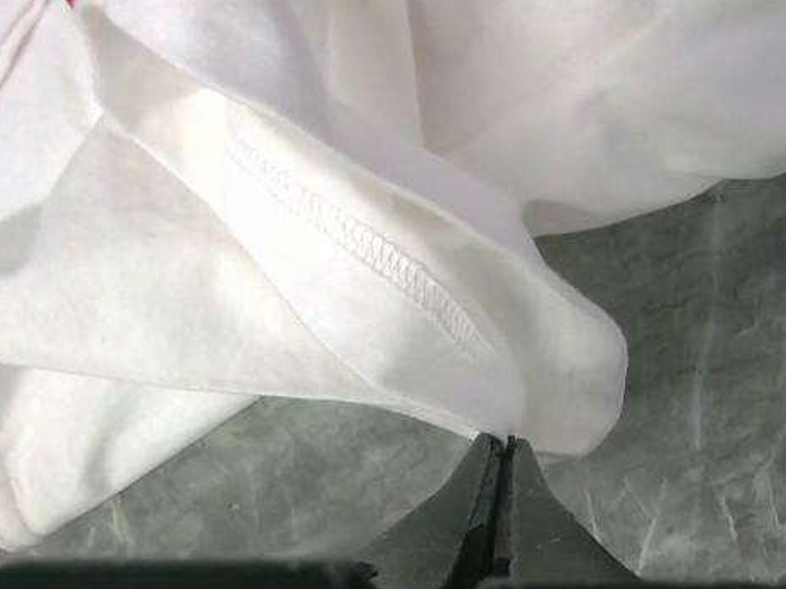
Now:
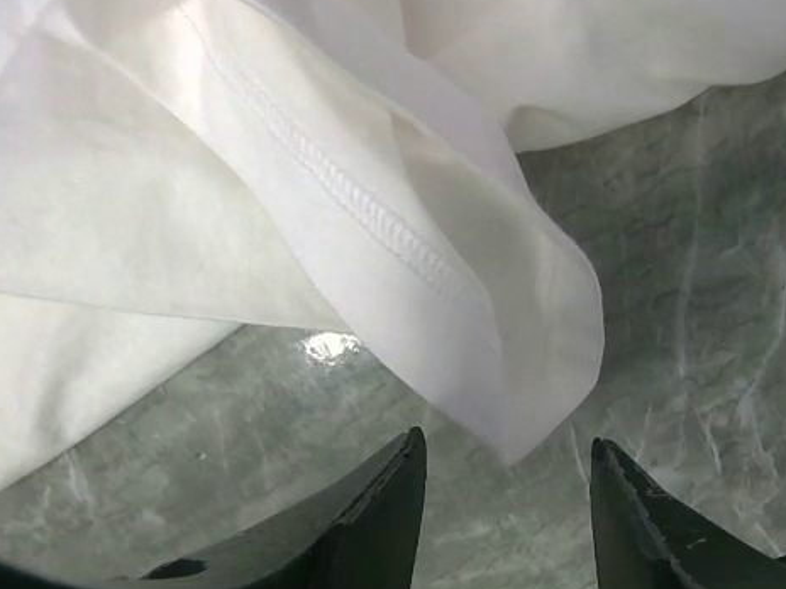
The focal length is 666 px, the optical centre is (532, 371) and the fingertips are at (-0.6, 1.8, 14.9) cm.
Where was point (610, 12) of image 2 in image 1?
[626, 114]
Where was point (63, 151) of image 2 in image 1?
[118, 240]
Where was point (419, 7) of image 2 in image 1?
[442, 107]
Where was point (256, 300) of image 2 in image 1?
[291, 374]
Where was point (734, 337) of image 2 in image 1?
[750, 413]
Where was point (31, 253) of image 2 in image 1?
[85, 333]
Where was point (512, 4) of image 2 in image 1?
[530, 108]
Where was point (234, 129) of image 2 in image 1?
[260, 216]
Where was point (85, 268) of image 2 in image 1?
[134, 346]
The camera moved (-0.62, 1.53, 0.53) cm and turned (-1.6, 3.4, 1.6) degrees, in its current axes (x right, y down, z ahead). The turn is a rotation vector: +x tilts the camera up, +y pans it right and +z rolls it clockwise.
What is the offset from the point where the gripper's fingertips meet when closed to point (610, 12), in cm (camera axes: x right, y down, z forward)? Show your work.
Same point in image 1: (626, 114)
Lens distortion: small
Corrected for the turn = (626, 114) rotated by (1.6, -3.4, -1.6) degrees = (579, 92)
Disparity in y = 92 - 12 = 80 px
Pixels from centre = 92 - 371 = -279 px
Depth = (focal length * move down - pixels from centre * move ahead) / disparity = (666 * 1.53 - (-279) * 0.53) / 80 = (1018.98 - (-147.87)) / 80 = 1166.85 / 80 = 14.6 cm
Right of the camera = (x - centre x) * depth / focal length = (610 - 532) * 14.6 / 666 = 1.7 cm
Down from the camera = (y - centre y) * depth / focal length = (12 - 371) * 14.6 / 666 = -7.9 cm
From the fingertips = (right, down, depth) - fingertips = (1.7, -7.9, 14.6) - (-0.6, 1.8, 14.9) = (2.3, -9.7, -0.3) cm
Would closing now pinch that exact spot? no
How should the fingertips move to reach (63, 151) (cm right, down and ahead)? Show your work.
Same point in image 1: (118, 240)
Lens distortion: small
Corrected for the turn = (118, 240) rotated by (1.6, -3.4, -1.6) degrees = (54, 228)
Disparity in y = 228 - 151 = 77 px
Pixels from centre = 228 - 371 = -143 px
Depth = (focal length * move down - pixels from centre * move ahead) / disparity = (666 * 1.53 - (-143) * 0.53) / 77 = (1018.98 - (-75.79)) / 77 = 1094.77 / 77 = 14.2 cm
Right of the camera = (x - centre x) * depth / focal length = (63 - 532) * 14.2 / 666 = -10.0 cm
Down from the camera = (y - centre y) * depth / focal length = (151 - 371) * 14.2 / 666 = -4.7 cm
From the fingertips = (right, down, depth) - fingertips = (-10.0, -4.7, 14.2) - (-0.6, 1.8, 14.9) = (-9.4, -6.5, -0.7) cm
Would closing now pinch that exact spot? no
